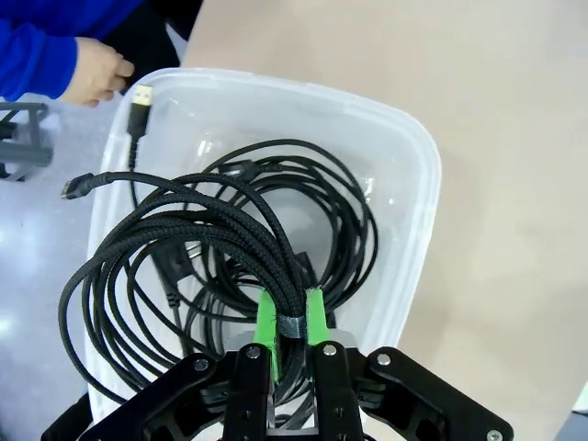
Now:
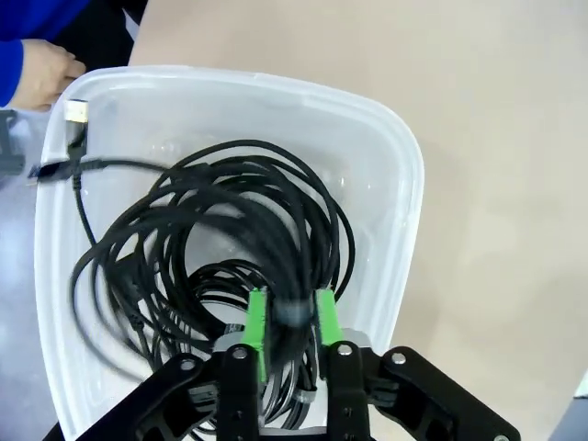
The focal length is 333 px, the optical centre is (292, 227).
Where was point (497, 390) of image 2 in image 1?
[502, 391]
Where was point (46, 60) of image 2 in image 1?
[99, 57]
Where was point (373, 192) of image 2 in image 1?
[397, 196]
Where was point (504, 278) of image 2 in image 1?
[513, 283]
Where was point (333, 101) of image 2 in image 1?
[369, 111]
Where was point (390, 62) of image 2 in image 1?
[417, 80]
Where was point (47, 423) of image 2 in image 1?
[52, 412]
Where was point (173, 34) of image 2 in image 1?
[223, 43]
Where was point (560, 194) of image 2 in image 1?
[568, 208]
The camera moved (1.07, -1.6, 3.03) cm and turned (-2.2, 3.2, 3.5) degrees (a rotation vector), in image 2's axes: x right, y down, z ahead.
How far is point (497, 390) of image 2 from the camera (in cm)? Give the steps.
Match in image 1: (502, 391)
Lens distortion: too large to triangulate
Depth by eye ≈ 29.2 cm
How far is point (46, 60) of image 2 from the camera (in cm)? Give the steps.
Match in image 1: (99, 57)
Lens distortion: too large to triangulate
Depth by eye ≈ 28.9 cm
